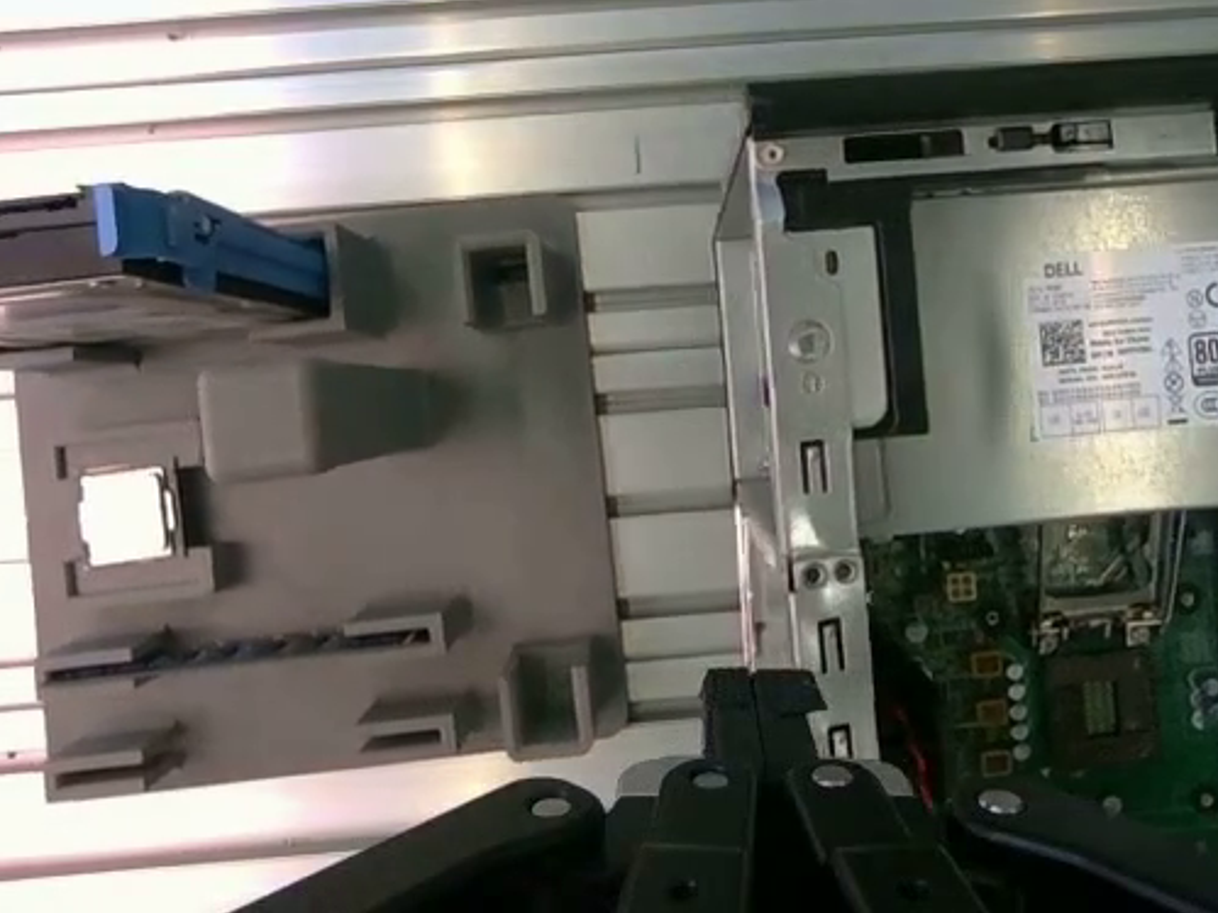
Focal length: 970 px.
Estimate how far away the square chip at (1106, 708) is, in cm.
37.2
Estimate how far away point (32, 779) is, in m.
0.367
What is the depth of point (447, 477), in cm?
36.7
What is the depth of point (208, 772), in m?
0.361
